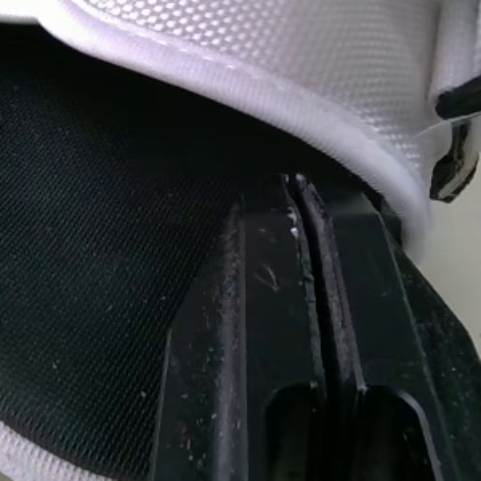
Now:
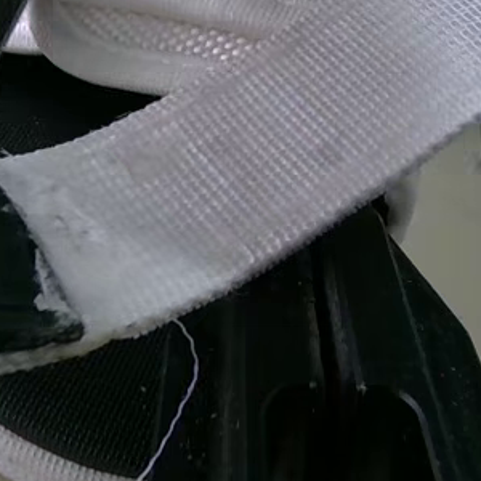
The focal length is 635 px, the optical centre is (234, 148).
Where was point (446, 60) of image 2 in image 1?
moved
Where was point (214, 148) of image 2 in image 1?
moved
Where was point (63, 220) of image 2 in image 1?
moved
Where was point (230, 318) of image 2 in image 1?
on the gripper
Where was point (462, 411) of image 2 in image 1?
on the gripper
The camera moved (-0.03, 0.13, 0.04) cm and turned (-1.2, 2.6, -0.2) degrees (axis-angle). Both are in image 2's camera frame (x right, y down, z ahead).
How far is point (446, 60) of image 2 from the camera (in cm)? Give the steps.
Same point in image 1: it moved, so can't triangulate
Depth by eye: about 6.7 cm
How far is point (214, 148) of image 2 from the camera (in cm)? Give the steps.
Same point in image 1: it moved, so can't triangulate
Depth by eye: about 6.2 cm
